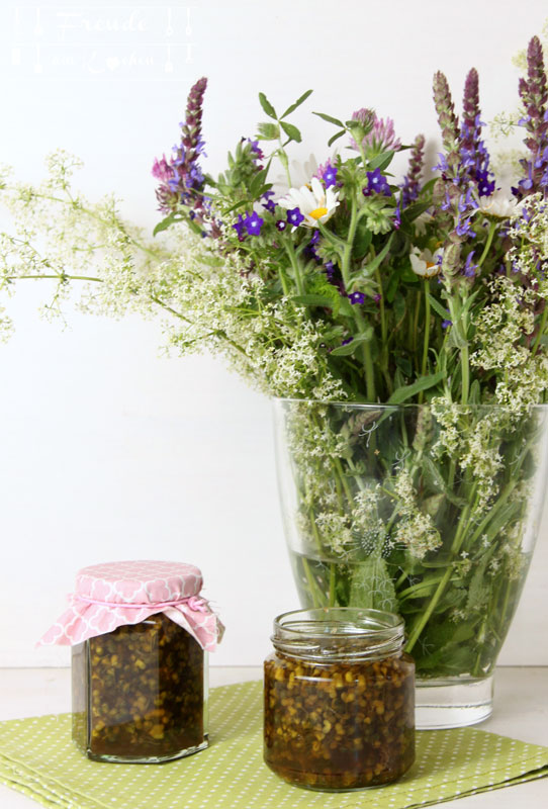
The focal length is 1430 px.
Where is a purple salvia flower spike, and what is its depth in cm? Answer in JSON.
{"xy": [447, 120], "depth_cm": 73.6}
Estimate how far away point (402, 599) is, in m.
0.776
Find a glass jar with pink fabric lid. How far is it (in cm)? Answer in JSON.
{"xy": [139, 660], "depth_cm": 71.9}
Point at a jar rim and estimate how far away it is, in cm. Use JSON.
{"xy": [338, 633], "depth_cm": 73.2}
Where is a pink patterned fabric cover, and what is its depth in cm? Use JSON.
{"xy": [144, 600], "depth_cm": 71.9}
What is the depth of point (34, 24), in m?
0.915
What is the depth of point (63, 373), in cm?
92.6
